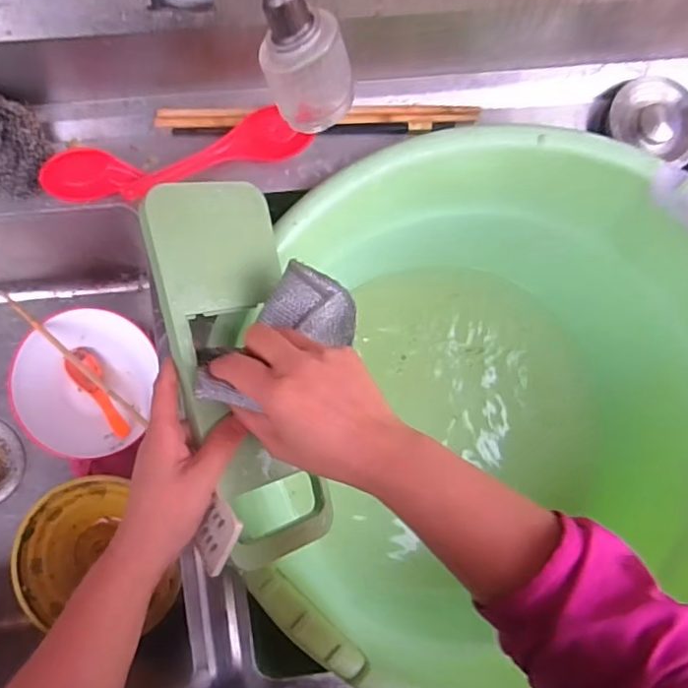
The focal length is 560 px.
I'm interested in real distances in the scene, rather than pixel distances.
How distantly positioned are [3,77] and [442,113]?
0.355 meters

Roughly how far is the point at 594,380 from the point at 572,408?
39mm

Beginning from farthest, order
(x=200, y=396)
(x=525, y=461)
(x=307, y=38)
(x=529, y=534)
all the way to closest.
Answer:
1. (x=525, y=461)
2. (x=200, y=396)
3. (x=529, y=534)
4. (x=307, y=38)

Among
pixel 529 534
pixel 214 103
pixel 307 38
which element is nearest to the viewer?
pixel 307 38

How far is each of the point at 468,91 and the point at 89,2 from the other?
0.317 m

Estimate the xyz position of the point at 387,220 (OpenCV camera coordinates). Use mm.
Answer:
(32, -105, 538)

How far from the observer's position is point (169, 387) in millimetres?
377

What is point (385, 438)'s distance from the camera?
0.341m

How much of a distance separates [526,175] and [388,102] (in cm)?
13.2

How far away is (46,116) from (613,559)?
1.675 ft

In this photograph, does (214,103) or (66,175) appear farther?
(214,103)

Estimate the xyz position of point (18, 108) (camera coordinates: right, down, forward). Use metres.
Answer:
(-0.244, -0.173, 0.408)

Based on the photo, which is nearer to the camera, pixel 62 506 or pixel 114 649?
pixel 114 649

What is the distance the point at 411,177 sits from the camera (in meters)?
0.514

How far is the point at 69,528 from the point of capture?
55.5cm

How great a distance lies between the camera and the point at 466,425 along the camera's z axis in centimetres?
64.6

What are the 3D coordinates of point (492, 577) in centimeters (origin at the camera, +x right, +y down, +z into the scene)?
(8.0, 13.2, 32.1)

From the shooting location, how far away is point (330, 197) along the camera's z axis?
1.589 feet

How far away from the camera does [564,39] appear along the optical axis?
1.727ft

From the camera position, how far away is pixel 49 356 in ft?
2.010

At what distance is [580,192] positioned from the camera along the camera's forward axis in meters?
0.550

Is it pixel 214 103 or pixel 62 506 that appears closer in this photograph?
pixel 214 103

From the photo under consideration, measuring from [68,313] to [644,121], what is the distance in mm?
590
